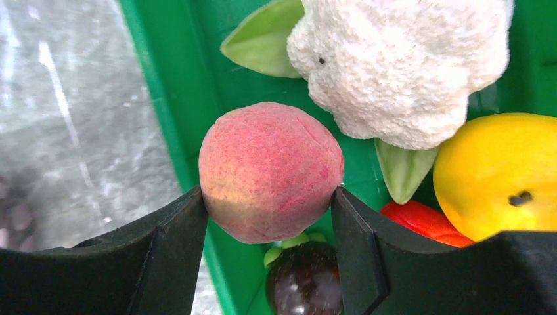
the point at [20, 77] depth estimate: 27.2 cm
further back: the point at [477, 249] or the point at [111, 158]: the point at [111, 158]
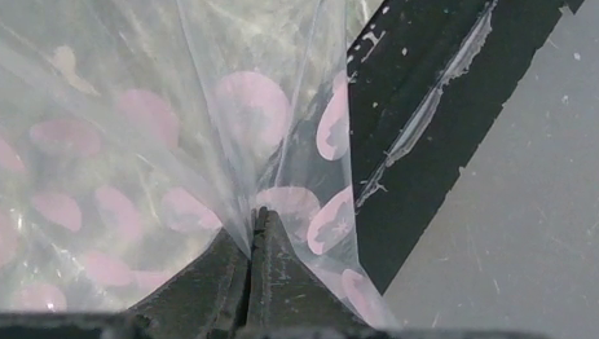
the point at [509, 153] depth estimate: 40.6 cm
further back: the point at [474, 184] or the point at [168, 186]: the point at [474, 184]
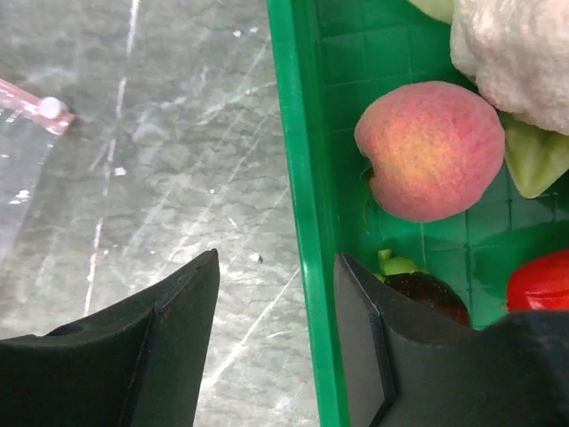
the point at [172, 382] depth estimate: 9.2 cm
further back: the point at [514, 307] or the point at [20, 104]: the point at [20, 104]
